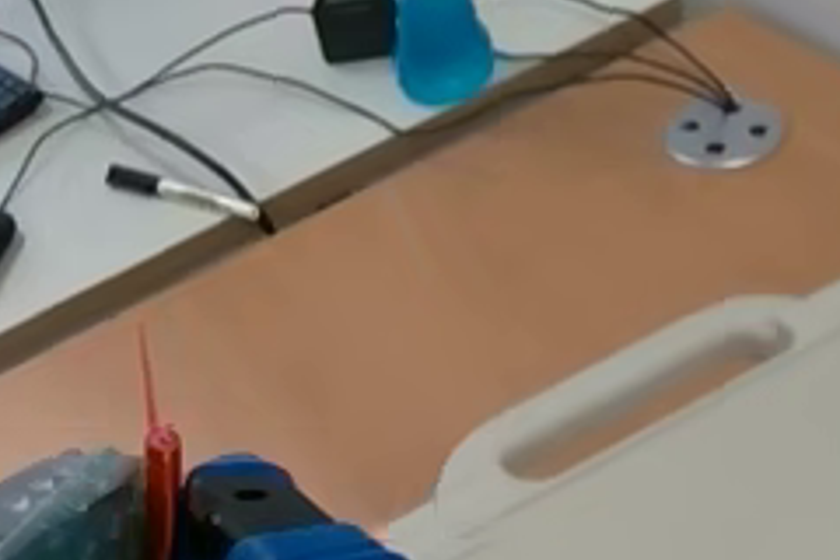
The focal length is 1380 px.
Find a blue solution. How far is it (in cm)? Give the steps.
Pixel: (442, 61)
Edge pixels: (401, 44), (482, 24)
Size in the image = √((482 − 401)² + (44 − 24)²) = 83 px
Real size ≈ 5.6 cm
Depth = focal length × real size ÷ size in the image = 1380 × 5.6 ÷ 83 = 93.1 cm
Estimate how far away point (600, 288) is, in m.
0.793
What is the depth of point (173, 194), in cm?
94.0
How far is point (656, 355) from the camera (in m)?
0.454
